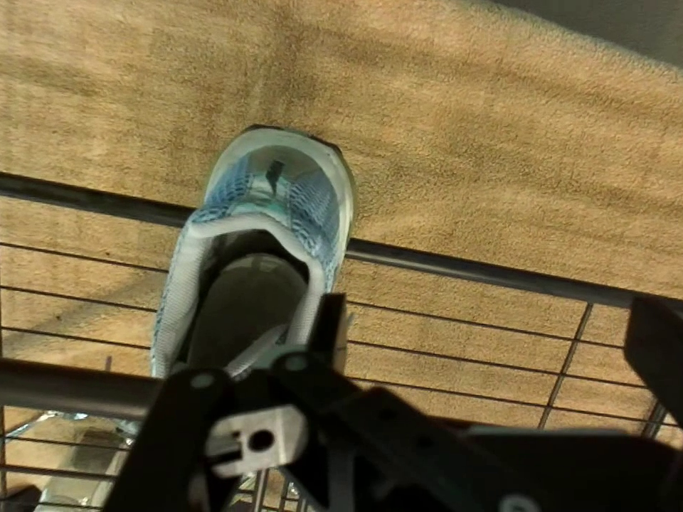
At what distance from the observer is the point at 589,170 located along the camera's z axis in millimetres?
462

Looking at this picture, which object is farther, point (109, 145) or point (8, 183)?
point (109, 145)

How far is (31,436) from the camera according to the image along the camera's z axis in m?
0.562

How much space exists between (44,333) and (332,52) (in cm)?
37.3

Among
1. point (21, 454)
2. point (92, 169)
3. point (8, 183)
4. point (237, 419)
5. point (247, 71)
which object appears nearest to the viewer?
point (237, 419)

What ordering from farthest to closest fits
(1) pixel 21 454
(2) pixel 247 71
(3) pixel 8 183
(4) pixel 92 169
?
(1) pixel 21 454, (4) pixel 92 169, (2) pixel 247 71, (3) pixel 8 183

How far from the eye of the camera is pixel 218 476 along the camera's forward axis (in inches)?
4.19

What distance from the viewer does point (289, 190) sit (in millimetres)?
235

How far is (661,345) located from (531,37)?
362mm

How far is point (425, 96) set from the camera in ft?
1.442

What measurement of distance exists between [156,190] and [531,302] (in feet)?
1.209

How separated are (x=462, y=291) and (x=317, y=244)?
1.000 ft

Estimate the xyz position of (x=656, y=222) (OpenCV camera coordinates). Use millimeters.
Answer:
(304, -32, 480)

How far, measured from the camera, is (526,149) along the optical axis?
1.495ft

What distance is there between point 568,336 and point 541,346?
1.15 inches

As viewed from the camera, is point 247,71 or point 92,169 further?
point 92,169

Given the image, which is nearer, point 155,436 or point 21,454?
point 155,436

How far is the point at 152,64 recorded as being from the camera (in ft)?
1.420

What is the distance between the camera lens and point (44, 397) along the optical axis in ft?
0.557

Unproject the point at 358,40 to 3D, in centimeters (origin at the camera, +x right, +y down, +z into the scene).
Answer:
(1.5, -17.4, 42.4)

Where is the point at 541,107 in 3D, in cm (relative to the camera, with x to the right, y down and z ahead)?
(17.4, -13.0, 44.3)

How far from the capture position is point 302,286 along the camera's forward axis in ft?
0.900

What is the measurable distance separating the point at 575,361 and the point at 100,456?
503mm
